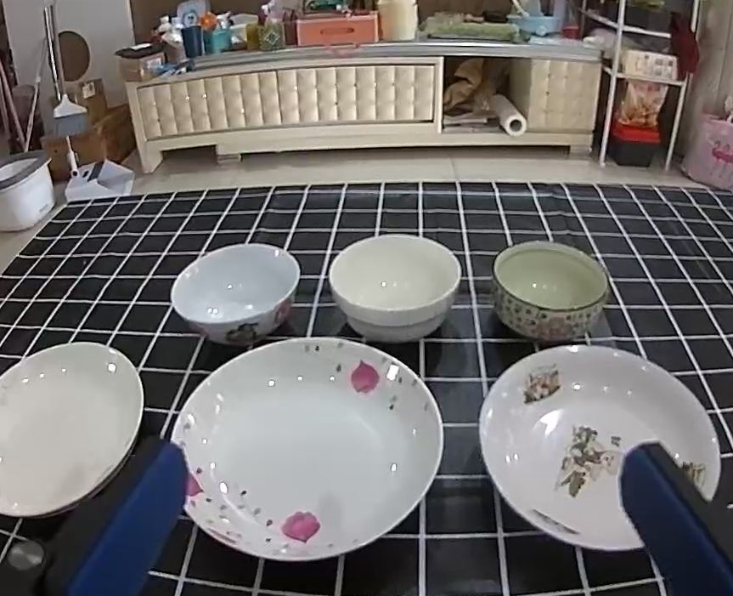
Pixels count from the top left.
Which is the more distant of the spot at <304, 267> and the bird-print plate at <597, 439>? the spot at <304, 267>
If you measured straight from the bird-print plate at <597, 439> to the spot at <572, 103> with a ruler, what would you get? Report lengths in centimetres. ~168.1cm
please estimate depth for the plain white plate at <58, 427>
Report lengths in centimetres. ~37.4cm
Check whether the distance from the camera to the pink-petal plate at <308, 448> is below 50cm. True or false? true
